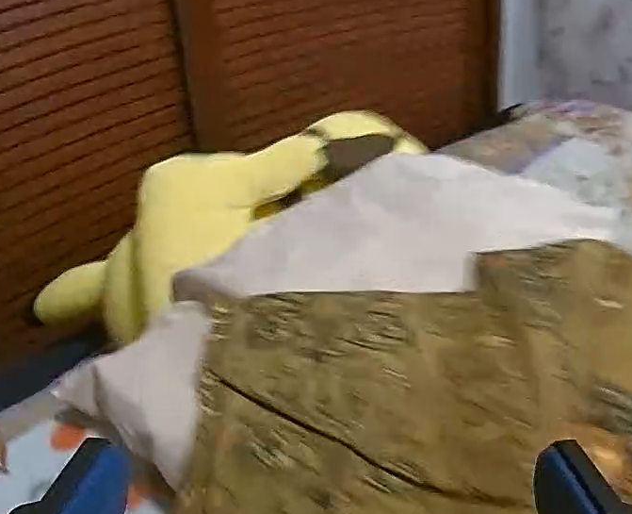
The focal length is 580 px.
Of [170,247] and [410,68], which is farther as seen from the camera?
[410,68]

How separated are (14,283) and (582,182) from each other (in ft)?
3.180

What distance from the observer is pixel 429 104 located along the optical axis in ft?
3.830

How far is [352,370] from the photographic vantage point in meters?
0.254

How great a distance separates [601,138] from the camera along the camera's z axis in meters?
1.144

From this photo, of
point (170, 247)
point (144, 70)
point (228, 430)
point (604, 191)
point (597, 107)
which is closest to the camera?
point (228, 430)

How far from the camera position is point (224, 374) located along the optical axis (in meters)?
0.253

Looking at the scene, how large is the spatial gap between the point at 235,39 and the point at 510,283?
0.645 m

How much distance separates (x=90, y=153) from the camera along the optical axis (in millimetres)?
731

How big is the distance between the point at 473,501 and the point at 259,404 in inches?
3.81

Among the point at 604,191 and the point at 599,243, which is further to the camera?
the point at 604,191

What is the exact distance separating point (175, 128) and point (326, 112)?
0.951 feet

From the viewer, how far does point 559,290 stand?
307mm

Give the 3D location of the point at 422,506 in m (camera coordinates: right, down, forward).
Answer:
(0.042, 0.098, 0.213)

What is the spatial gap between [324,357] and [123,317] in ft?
1.209

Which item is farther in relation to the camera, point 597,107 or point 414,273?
point 597,107

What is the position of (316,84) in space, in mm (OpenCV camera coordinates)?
(0, -289, 950)

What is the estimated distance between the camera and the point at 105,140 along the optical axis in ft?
2.427

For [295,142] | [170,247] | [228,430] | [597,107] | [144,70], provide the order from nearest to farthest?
[228,430] → [170,247] → [295,142] → [144,70] → [597,107]

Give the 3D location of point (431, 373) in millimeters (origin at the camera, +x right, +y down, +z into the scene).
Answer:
(53, 54, 261)

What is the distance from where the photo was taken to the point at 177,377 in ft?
0.877

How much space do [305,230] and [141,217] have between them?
252 mm

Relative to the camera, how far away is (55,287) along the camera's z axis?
0.690m
